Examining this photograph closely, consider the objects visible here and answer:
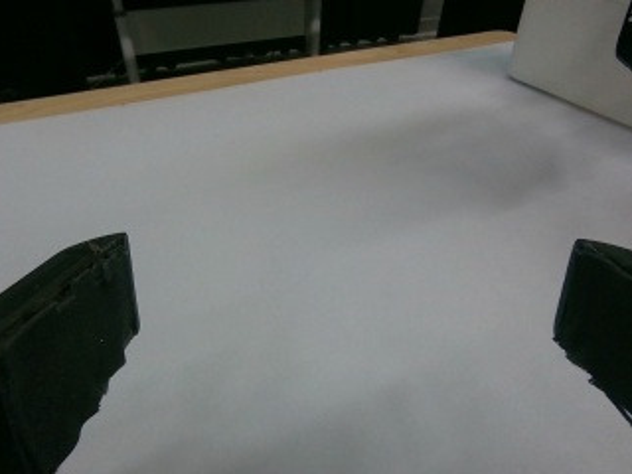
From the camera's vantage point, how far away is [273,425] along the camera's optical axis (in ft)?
0.54

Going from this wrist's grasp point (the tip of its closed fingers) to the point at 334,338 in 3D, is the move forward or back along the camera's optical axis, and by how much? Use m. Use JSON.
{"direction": "forward", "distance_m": 0.083}

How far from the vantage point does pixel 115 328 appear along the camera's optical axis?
0.08m

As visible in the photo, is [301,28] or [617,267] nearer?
[617,267]

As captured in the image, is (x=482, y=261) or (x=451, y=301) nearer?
(x=451, y=301)

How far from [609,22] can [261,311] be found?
380mm

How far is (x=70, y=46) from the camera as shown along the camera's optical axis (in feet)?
4.58

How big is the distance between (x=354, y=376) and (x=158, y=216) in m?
0.15

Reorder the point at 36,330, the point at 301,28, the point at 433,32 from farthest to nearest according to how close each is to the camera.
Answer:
the point at 433,32, the point at 301,28, the point at 36,330

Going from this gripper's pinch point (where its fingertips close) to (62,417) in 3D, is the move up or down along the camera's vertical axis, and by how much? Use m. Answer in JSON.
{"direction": "down", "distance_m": 0.020}

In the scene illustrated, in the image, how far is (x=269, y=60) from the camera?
7.246 feet

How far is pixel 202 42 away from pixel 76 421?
1810 millimetres

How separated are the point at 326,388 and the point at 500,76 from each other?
0.42 m

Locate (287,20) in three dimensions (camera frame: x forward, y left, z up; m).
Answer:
(1.754, 0.118, 0.887)

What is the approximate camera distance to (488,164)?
322 mm

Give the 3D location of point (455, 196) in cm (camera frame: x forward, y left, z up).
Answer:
(28.9, -9.3, 2.7)

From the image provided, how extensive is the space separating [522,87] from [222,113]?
30.7 centimetres

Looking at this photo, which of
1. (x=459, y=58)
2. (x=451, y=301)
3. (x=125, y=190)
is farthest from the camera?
(x=459, y=58)

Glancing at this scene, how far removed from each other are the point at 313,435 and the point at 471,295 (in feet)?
0.36

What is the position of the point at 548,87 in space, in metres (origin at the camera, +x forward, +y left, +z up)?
(0.427, -0.229, 0.147)

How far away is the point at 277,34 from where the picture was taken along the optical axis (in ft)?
5.82

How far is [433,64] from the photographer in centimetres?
49.0

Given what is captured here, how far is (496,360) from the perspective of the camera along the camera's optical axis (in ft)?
0.63

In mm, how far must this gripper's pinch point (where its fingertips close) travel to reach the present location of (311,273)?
115

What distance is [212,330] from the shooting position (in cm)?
19.6

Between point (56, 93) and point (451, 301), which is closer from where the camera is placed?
point (451, 301)

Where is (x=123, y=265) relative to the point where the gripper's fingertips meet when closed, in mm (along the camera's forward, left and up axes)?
(-32, 44, 2)
